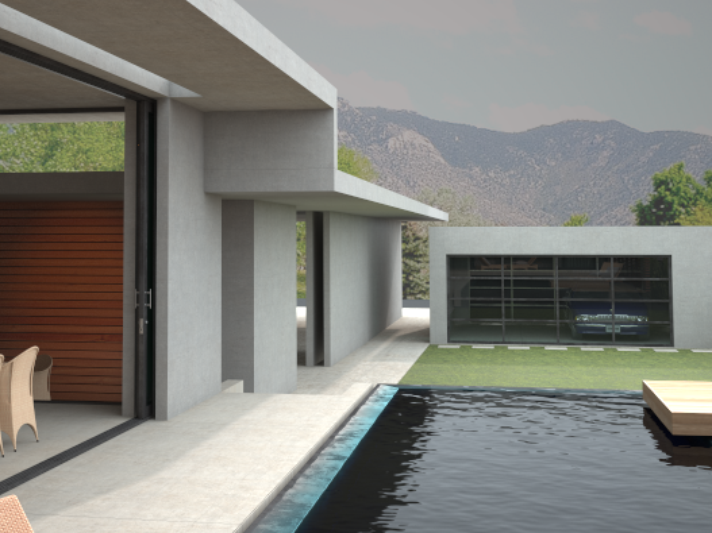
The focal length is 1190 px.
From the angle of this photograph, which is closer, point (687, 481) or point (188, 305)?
point (687, 481)

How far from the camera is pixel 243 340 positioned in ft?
53.2

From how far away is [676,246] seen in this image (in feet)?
92.5

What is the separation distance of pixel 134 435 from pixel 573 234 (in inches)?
742

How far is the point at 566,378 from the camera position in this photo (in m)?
21.7

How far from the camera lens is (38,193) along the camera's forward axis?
45.2 ft

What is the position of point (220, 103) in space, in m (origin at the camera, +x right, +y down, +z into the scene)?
(-1.44, -1.74, 12.60)

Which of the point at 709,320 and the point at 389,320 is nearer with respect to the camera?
the point at 709,320

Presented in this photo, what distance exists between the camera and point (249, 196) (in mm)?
14922

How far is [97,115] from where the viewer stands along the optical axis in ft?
45.1

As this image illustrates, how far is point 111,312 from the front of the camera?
661 inches

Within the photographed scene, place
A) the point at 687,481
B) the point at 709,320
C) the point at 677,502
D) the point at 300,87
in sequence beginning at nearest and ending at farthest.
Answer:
the point at 677,502 < the point at 687,481 < the point at 300,87 < the point at 709,320

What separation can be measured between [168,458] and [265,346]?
22.8 feet

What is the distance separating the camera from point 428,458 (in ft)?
33.7

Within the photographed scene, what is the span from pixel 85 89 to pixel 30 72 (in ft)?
4.19

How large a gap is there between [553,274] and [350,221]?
18.0 feet

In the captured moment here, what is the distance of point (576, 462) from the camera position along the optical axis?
33.4 feet

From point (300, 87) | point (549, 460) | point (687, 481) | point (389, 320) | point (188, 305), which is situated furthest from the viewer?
point (389, 320)

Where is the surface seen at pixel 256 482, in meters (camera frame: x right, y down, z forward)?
(-0.76, 1.61, 9.14)

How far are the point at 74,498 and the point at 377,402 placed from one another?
559cm

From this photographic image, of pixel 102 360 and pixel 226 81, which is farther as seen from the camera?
pixel 102 360

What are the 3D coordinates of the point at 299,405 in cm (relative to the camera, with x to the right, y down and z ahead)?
(-63, 151, 1328)

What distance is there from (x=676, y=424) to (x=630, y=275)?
17.5 metres
